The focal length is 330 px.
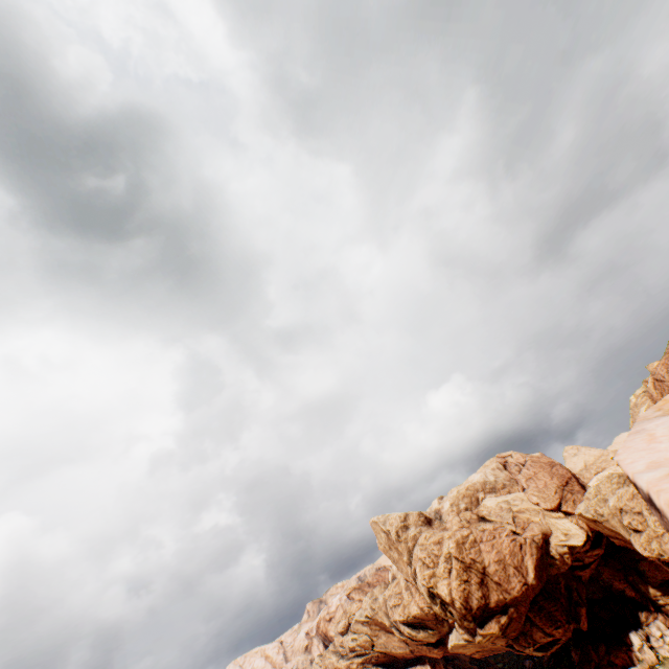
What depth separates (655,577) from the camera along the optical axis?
6488 cm

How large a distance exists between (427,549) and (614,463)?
50.8m

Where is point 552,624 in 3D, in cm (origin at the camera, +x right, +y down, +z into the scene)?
(3950, 5257, 6062)

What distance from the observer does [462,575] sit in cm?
5997

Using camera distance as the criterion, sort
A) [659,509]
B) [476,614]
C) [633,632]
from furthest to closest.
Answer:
[633,632]
[476,614]
[659,509]

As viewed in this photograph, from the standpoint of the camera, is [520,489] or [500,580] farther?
[520,489]

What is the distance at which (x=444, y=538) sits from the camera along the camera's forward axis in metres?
66.8

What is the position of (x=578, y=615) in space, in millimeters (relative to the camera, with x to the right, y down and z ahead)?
(45149, 51917, 61875)

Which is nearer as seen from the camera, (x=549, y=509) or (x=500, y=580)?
(x=500, y=580)

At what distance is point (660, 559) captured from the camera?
44594 mm

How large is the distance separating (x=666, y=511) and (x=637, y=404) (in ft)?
265

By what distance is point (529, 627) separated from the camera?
204ft

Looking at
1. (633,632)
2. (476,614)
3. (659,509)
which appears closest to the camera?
(659,509)

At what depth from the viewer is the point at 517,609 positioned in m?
57.8

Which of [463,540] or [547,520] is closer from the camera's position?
[463,540]

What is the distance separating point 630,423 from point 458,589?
47787 mm

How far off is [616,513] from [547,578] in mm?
21221

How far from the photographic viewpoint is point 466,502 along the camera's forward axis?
7656 centimetres

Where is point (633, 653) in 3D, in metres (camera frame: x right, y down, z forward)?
(53.97, 57.55, 60.28)

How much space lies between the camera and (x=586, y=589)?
236 ft

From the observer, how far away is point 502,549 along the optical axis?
200 ft

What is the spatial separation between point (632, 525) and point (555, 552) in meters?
19.3

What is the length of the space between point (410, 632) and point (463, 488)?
110 feet
